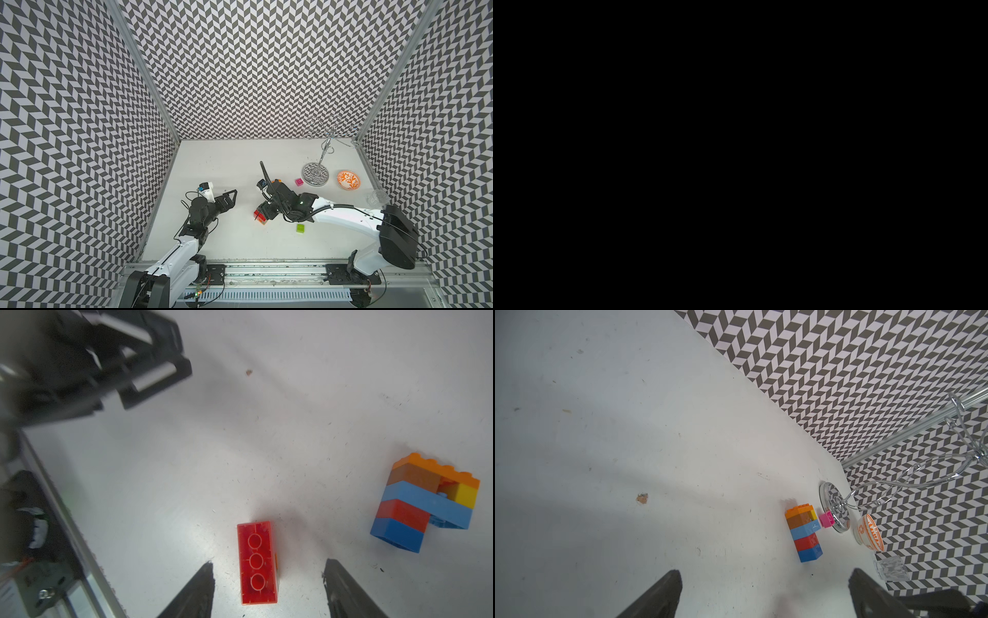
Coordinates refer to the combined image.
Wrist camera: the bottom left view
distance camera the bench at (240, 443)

around 23.2 centimeters

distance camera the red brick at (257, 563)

around 15.3 centimeters

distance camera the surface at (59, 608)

around 20.9 centimeters

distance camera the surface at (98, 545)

around 22.2 centimeters

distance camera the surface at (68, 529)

around 23.1 centimeters

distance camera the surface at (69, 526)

around 23.2 centimeters

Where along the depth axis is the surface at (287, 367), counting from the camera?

around 25.2 centimeters

